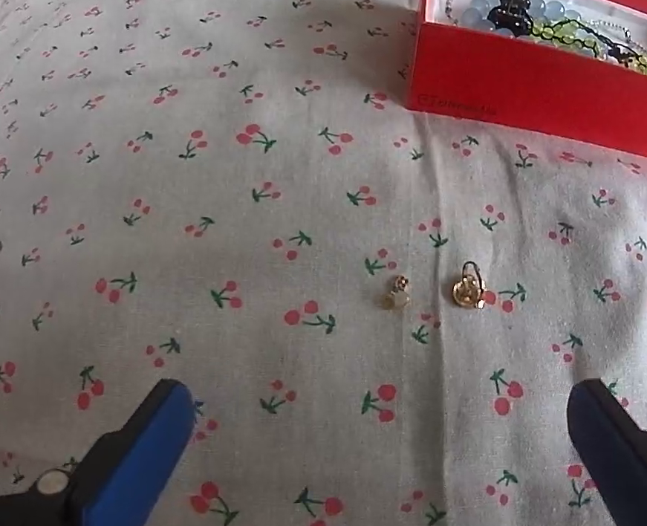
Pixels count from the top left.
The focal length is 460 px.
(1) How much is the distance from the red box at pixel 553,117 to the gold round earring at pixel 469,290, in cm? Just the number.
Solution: 10.6
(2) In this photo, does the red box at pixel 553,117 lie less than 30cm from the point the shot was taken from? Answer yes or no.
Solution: Yes.
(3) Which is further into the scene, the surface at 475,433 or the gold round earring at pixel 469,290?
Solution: gold round earring at pixel 469,290
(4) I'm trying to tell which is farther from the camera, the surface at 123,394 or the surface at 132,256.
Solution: surface at 132,256
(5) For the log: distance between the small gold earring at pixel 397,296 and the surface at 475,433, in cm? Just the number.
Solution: 5.8
